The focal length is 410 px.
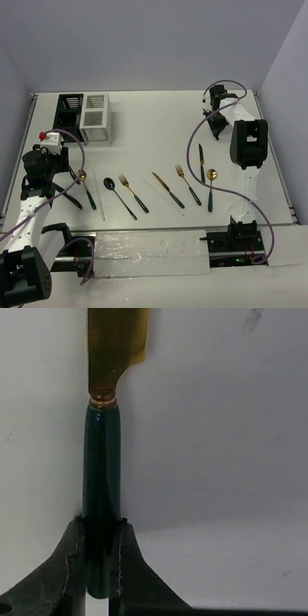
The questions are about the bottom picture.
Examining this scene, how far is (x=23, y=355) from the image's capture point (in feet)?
0.355

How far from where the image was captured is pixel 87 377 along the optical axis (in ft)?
0.380

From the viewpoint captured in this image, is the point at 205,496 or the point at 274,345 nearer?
the point at 274,345

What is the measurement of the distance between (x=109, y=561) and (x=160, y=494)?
49mm

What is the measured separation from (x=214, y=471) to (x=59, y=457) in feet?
0.177

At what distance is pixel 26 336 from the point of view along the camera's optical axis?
106 mm

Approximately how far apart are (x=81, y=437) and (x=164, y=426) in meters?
0.027

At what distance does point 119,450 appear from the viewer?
0.420 ft

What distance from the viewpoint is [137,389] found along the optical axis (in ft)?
0.399

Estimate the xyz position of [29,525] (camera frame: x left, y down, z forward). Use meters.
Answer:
(0.044, 0.022, 0.141)

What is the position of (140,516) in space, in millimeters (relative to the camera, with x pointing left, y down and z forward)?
(5, 20, 150)

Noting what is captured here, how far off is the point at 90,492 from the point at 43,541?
0.031m

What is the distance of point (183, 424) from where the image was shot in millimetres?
132

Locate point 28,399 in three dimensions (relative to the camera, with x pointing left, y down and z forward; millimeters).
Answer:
(36, -18, 115)

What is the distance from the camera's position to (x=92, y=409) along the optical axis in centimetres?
11.7

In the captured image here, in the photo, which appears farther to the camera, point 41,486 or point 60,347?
point 41,486

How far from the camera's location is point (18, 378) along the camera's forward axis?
111mm

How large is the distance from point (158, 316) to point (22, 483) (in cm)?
6.6

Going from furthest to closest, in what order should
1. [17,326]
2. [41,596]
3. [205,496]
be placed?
[205,496], [17,326], [41,596]

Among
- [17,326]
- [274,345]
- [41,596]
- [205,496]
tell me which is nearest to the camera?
[41,596]

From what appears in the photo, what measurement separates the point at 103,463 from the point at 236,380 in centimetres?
4.7

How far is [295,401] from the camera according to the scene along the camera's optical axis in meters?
0.137
